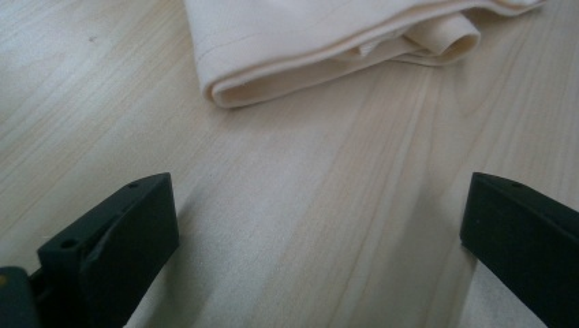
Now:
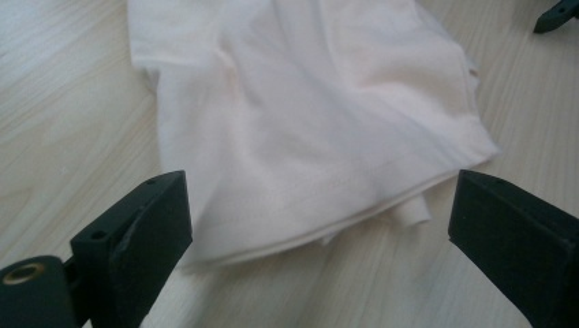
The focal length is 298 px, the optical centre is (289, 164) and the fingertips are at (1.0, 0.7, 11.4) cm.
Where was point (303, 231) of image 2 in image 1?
[339, 37]
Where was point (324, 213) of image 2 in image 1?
[359, 17]
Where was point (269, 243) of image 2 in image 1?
[303, 52]
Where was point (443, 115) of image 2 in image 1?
out of view
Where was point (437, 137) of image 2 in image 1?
out of view
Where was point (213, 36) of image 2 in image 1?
out of view
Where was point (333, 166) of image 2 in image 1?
out of view
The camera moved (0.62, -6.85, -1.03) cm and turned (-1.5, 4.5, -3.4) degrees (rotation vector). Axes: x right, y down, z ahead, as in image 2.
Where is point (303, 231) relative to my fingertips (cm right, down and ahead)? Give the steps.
Match in image 1: (339, 37)
Lens distortion: small
With the camera's turn undone = (339, 37) rotated by (1.5, -4.5, 3.4) degrees = (323, 32)
Shift in y = 32 - 231 = -199 px
Pixels from centre = 32 - 164 = -132 px
Depth = (focal length × move down - pixels from centre × move ahead) / shift = (298 × (-6.85) - (-132) × (-1.03)) / (-199) = (-2041.3 - 135.96) / (-199) = -2177.26 / (-199) = 10.9 cm
Right of the camera = (x - centre x) × depth / focal length = (303 - 289) × 10.9 / 298 = 0.5 cm
Down from the camera = (y - centre y) × depth / focal length = (231 - 164) × 10.9 / 298 = 2.5 cm
From the fingertips = (right, down, depth) - fingertips = (0.5, 2.5, 10.9) - (1.0, 0.7, 11.4) = (-0.5, 1.8, -0.5) cm
Between the fingers? maybe
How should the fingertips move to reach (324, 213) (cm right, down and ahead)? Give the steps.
Match in image 1: (359, 17)
Lens distortion: small
With the camera's turn undone = (359, 17) rotated by (1.5, -4.5, 3.4) degrees = (344, 13)
Shift in y = 13 - 213 = -200 px
Pixels from centre = 13 - 164 = -151 px
Depth = (focal length × move down - pixels from centre × move ahead) / shift = (298 × (-6.85) - (-151) × (-1.03)) / (-200) = (-2041.3 - 155.53) / (-200) = -2196.83 / (-200) = 11.0 cm
Right of the camera = (x - centre x) × depth / focal length = (324 - 289) × 11.0 / 298 = 1.3 cm
Down from the camera = (y - centre y) × depth / focal length = (213 - 164) × 11.0 / 298 = 1.8 cm
From the fingertips = (right, down, depth) - fingertips = (1.3, 1.8, 11.0) - (1.0, 0.7, 11.4) = (0.3, 1.1, -0.4) cm
Between the fingers? yes
